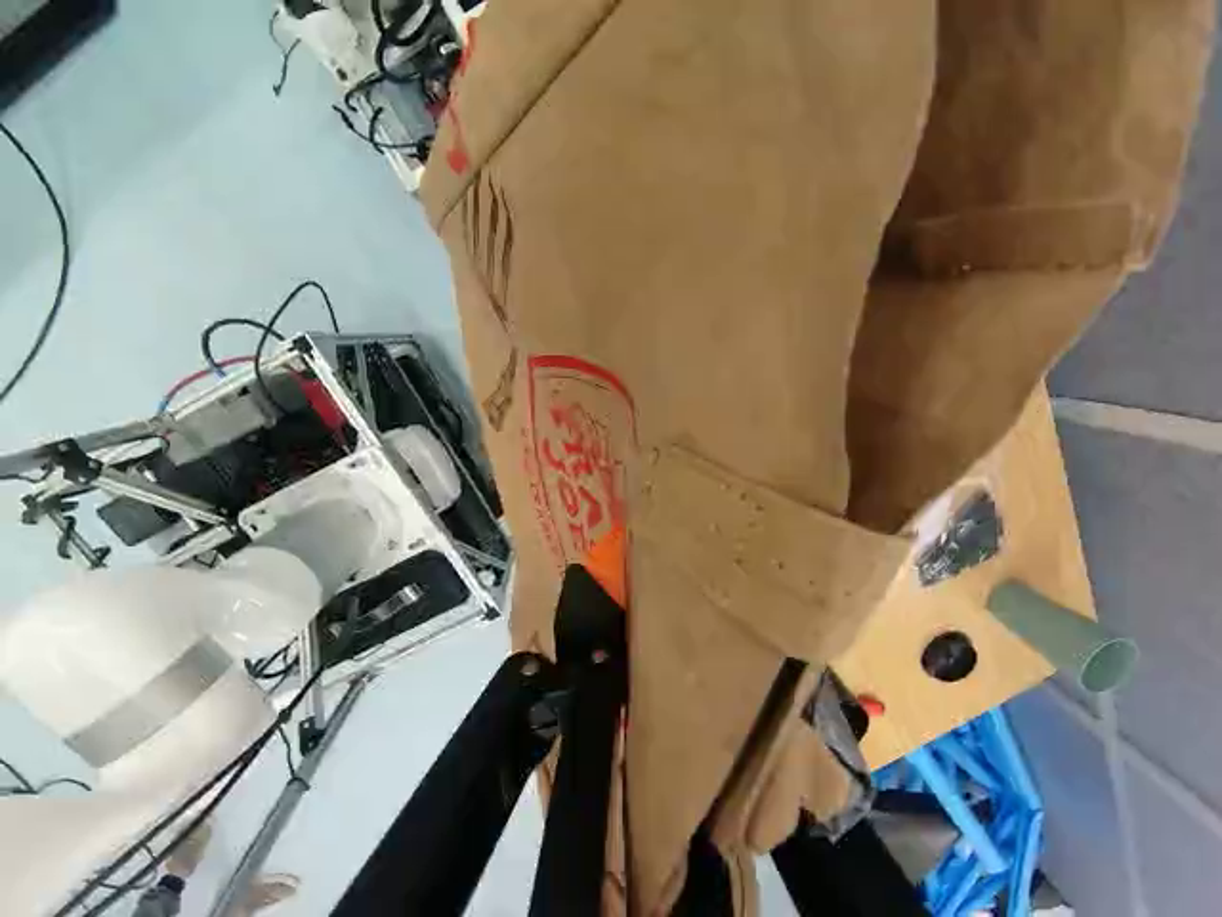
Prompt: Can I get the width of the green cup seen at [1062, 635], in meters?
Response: 0.079 meters.

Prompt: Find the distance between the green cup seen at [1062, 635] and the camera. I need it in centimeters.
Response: 64.9 centimeters.

